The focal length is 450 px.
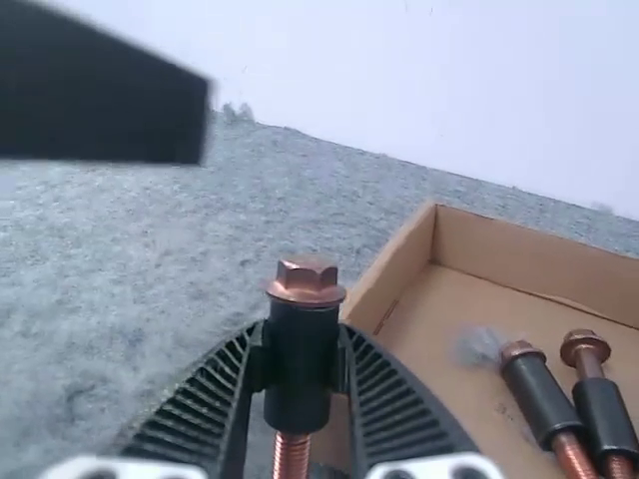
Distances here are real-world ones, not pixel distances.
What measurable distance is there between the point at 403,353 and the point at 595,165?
24.9cm

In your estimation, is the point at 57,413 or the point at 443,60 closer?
the point at 57,413

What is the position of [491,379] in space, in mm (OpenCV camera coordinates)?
(77, 63, 198)

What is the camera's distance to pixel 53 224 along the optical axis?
28.9cm

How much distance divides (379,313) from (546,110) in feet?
0.79

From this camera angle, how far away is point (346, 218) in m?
0.32

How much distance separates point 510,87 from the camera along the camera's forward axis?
0.35 meters

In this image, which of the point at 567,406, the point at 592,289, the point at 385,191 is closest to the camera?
the point at 567,406

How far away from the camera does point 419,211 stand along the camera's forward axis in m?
0.25

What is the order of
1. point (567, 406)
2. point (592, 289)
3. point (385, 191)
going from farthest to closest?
point (385, 191) → point (592, 289) → point (567, 406)

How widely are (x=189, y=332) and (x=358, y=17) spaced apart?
302 millimetres

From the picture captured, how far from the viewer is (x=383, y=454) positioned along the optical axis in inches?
3.08

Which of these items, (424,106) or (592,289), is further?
(424,106)

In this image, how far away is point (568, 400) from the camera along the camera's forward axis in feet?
0.57

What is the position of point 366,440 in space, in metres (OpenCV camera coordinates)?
(0.009, 0.037, 0.081)

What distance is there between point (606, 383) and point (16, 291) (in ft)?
0.91

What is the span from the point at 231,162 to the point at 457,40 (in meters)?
0.21

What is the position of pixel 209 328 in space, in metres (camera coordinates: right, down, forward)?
(-0.052, 0.046, 0.221)

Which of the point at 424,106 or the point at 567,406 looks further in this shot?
the point at 424,106

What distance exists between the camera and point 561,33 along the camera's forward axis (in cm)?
32.4

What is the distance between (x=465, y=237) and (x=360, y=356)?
6.56 inches

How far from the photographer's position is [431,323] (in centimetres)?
22.6

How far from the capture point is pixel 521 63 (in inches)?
13.53
